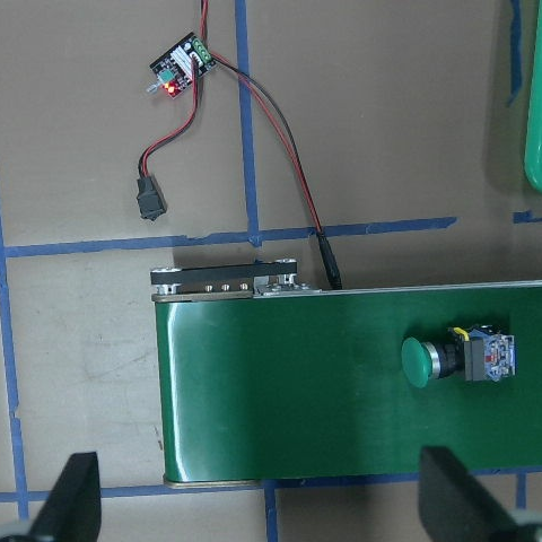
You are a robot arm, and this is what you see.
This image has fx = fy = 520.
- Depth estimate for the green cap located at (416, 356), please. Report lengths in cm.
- Roughly 40.6 cm.
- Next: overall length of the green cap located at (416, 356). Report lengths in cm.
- 3.8 cm, roughly.
